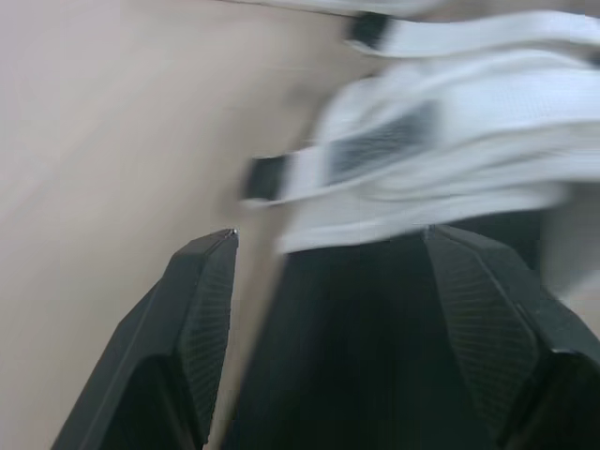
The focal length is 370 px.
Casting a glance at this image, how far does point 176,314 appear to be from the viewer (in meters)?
0.06

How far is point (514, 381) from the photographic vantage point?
0.207ft

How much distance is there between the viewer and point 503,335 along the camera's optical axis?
0.06 meters

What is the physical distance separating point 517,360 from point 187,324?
0.06 m

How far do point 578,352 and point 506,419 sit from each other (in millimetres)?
18

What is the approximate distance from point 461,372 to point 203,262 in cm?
5.7

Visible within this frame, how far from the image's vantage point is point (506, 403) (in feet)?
0.21

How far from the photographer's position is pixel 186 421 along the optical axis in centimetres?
6.4

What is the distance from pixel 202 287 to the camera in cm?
7.0

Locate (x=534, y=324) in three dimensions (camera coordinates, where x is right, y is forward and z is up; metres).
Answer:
(0.037, 0.059, -0.017)

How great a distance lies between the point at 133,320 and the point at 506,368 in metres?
0.07

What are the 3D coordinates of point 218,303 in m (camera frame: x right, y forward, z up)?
(-0.019, 0.081, -0.018)

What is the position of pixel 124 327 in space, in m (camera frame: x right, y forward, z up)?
(-0.031, 0.062, -0.018)

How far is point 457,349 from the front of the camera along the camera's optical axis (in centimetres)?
7.9

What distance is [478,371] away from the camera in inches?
2.83

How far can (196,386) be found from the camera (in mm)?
65
